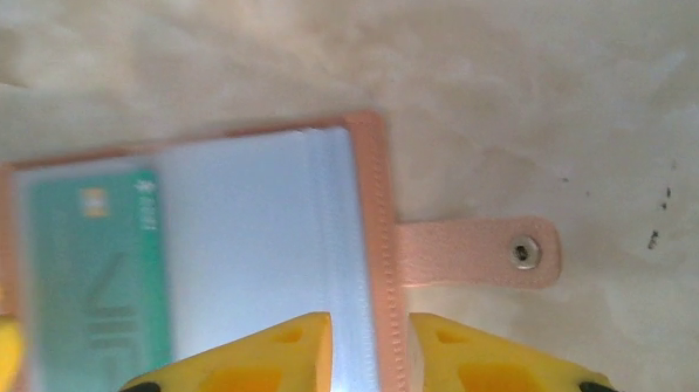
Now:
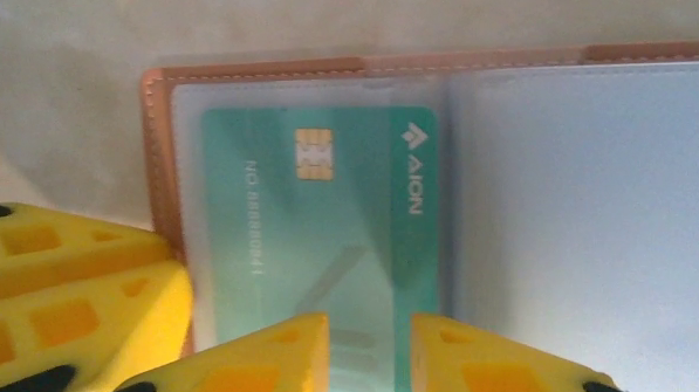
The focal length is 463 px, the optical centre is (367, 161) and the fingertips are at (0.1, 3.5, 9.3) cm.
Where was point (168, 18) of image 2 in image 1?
[13, 133]
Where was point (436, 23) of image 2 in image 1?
[154, 124]
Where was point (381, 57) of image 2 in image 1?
[128, 146]
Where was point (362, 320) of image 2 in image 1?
[126, 298]
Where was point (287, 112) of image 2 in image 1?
[79, 180]
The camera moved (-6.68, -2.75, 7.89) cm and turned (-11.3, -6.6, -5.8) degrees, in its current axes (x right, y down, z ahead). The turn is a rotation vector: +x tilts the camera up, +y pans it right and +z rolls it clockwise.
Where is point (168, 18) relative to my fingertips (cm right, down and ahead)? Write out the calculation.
In image 1: (13, 133)
Lens distortion: small
Corrected for the turn = (13, 133) rotated by (11.3, 6.6, 5.8) degrees = (89, 13)
Parallax in x = 89 - 168 = -79 px
Pixels from centre = 89 - 367 = -278 px
Depth = (focal length * move right - pixels from centre * move ahead) / parallax = (463 * (-6.68) - (-278) * 7.89) / (-79) = (-3092.84 - (-2193.42)) / (-79) = -899.42 / (-79) = 11.4 cm
Right of the camera = (x - centre x) * depth / focal length = (168 - 367) * 11.4 / 463 = -4.9 cm
Down from the camera = (y - centre y) * depth / focal length = (18 - 161) * 11.4 / 463 = -3.5 cm
Offset = (right, down, depth) - fingertips = (-4.9, -3.5, 11.4) - (0.1, 3.5, 9.3) = (-5.0, -7.0, 2.1) cm
Between the fingers? no
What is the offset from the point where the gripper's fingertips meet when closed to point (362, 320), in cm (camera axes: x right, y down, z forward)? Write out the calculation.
In image 1: (126, 298)
Lens distortion: small
Corrected for the turn = (126, 298) rotated by (11.3, 6.6, 5.8) degrees = (190, 179)
Parallax in x = 190 - 362 = -172 px
Pixels from centre = 190 - 367 = -177 px
Depth = (focal length * move right - pixels from centre * move ahead) / parallax = (463 * (-6.68) - (-177) * 7.89) / (-172) = (-3092.84 - (-1396.53)) / (-172) = -1696.31 / (-172) = 9.9 cm
Right of the camera = (x - centre x) * depth / focal length = (362 - 367) * 9.9 / 463 = -0.1 cm
Down from the camera = (y - centre y) * depth / focal length = (320 - 161) * 9.9 / 463 = 3.4 cm
Offset = (right, down, depth) - fingertips = (-0.1, 3.4, 9.9) - (0.1, 3.5, 9.3) = (-0.2, -0.1, 0.6) cm
Between the fingers? maybe
